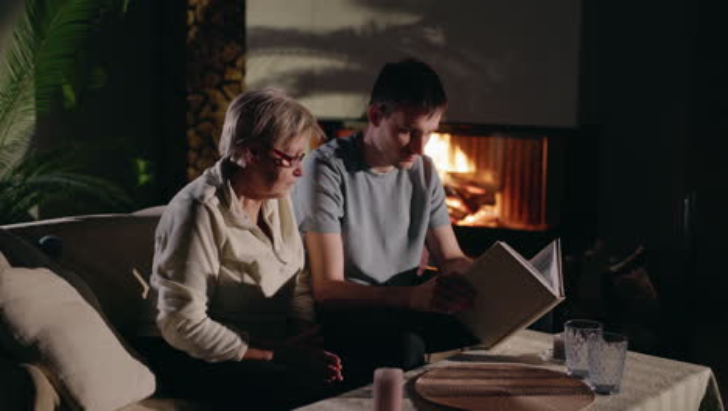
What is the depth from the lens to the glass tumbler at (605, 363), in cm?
145.2
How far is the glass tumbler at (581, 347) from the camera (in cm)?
154.0
